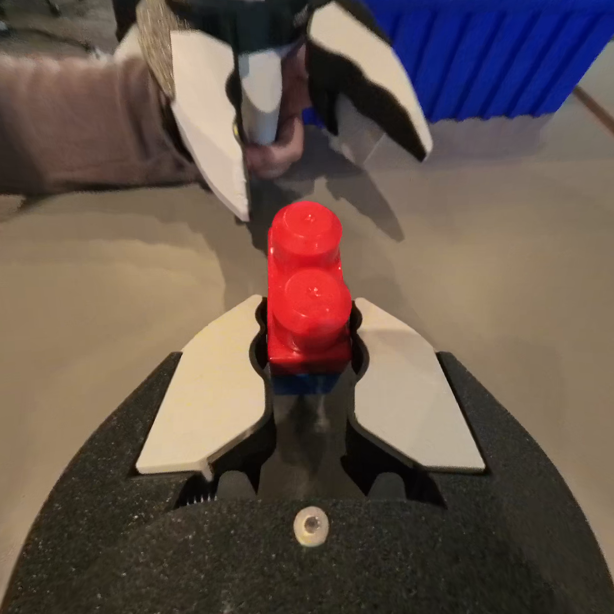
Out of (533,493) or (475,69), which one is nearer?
(533,493)

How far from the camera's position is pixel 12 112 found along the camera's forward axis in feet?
0.726

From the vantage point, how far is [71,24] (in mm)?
2411

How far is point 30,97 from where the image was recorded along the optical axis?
0.220m

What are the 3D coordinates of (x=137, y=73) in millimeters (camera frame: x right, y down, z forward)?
(-118, -162, 219)

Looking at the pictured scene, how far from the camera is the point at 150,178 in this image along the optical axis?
25.9 cm

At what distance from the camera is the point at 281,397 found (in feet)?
0.556

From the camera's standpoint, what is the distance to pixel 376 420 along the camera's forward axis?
69 millimetres

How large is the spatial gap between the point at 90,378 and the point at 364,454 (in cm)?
17.4

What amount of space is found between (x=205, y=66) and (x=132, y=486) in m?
0.159

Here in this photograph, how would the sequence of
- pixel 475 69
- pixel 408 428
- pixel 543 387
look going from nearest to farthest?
pixel 408 428
pixel 543 387
pixel 475 69

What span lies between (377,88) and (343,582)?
0.580 feet

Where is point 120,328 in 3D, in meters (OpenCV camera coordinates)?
(-0.118, 0.015, 0.191)

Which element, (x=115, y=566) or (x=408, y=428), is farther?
(x=408, y=428)

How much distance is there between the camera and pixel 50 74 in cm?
21.9

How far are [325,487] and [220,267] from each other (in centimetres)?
16.0

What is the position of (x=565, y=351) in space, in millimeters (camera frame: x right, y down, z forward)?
(171, 30, 191)

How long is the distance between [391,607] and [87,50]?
10.474ft

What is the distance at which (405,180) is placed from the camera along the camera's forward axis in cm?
28.3

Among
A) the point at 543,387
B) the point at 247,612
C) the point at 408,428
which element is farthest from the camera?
the point at 543,387

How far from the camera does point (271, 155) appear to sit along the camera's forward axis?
0.209 meters

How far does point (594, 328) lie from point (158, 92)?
34.7 centimetres

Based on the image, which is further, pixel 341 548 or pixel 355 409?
pixel 355 409
